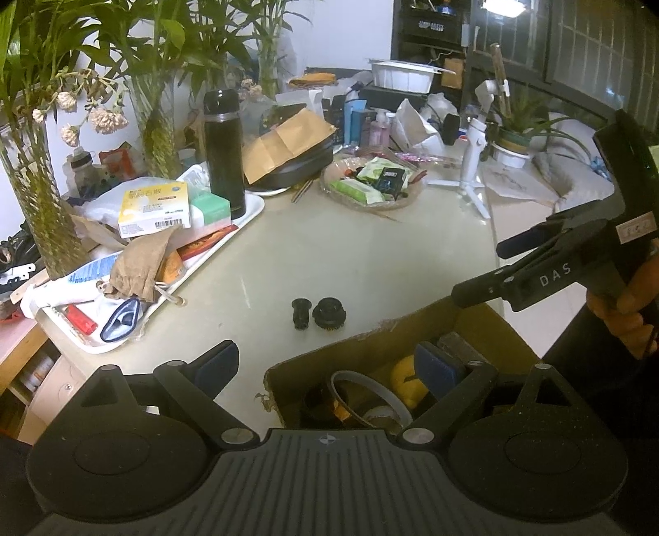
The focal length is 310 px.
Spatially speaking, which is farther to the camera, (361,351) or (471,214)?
(471,214)

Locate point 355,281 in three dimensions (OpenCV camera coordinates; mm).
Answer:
(43, 9, 440)

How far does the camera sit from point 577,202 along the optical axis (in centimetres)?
105.9

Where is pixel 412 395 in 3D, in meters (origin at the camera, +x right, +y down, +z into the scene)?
(0.081, 0.113, 0.264)

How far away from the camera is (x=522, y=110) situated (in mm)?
1297

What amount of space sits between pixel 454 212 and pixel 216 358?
0.628 m

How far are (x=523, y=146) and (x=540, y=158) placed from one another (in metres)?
0.267

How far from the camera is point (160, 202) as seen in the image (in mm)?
407

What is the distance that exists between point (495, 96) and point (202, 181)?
2.211 feet

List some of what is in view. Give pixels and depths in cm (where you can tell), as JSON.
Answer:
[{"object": "white tripod", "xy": [474, 165], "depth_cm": 62.9}, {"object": "white tray", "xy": [253, 205], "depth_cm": 58.0}, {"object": "tall black flask", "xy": [225, 153], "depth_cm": 47.6}, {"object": "open cardboard box", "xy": [371, 342], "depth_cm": 28.1}, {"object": "tape ring", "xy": [363, 392]}]

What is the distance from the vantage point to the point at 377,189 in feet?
2.001

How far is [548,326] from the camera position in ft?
3.149

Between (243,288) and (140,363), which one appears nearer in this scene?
(140,363)

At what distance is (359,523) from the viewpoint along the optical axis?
0.037 metres

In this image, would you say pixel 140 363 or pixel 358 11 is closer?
pixel 140 363

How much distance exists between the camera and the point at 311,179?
683 mm

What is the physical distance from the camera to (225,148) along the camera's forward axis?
1.547ft

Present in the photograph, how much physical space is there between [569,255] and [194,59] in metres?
0.582
